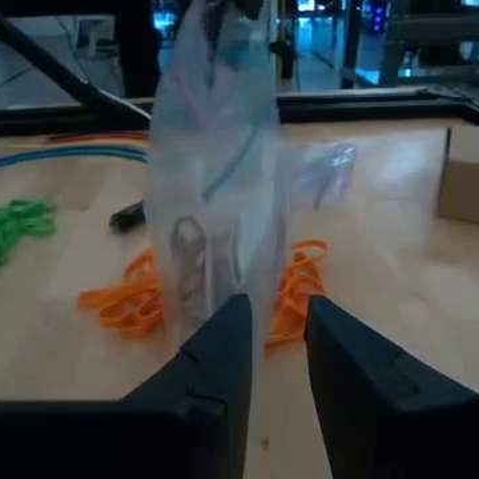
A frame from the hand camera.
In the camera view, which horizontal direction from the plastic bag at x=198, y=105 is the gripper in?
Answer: right
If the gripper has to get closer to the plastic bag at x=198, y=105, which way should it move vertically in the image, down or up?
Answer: up
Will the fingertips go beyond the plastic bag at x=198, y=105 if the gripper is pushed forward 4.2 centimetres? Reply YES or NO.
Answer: NO
